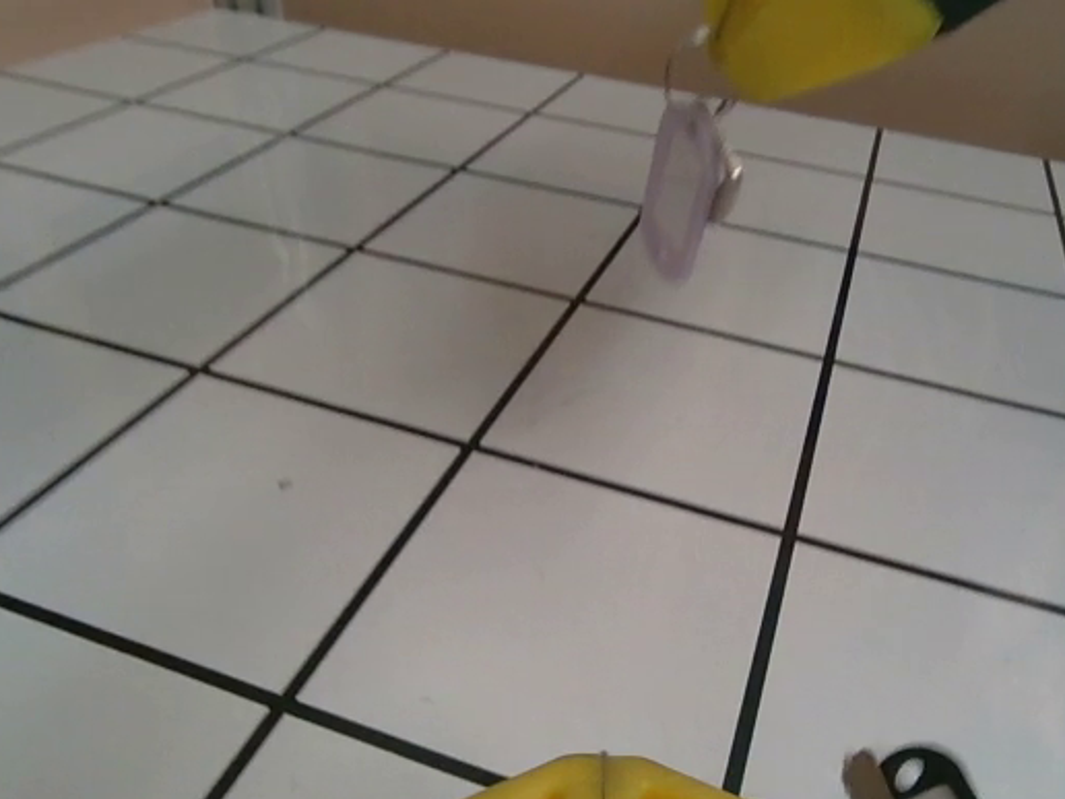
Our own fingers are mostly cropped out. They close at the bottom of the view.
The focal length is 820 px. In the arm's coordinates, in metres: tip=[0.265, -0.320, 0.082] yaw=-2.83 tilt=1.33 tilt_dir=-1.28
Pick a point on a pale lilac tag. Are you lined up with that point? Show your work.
Pale lilac tag: pixel (675, 201)
Where the gripper would land if it went straight down: below the image
Offset right in the image: about 0.015 m
Offset up in the image: about 0.133 m
Image right, in the arm's axes = (cos(yaw), sin(yaw)) = (cos(-2.83), sin(-2.83)) = (-0.952, -0.307)
Image up, in the arm's axes = (-sin(yaw), cos(yaw)) = (0.307, -0.952)
Move = offset right * image right + offset up * image up = 0.015 * (-0.952, -0.307) + 0.133 * (0.307, -0.952) = (0.027, -0.131) m
Goal = tip + move = (0.265, -0.320) + (0.027, -0.131) = (0.292, -0.451) m
Length of the move = sqrt(0.027^2 + (-0.131)^2) = 0.134 m
Lined up (within 0.02 m)? 0.134 >= 0.02, so no
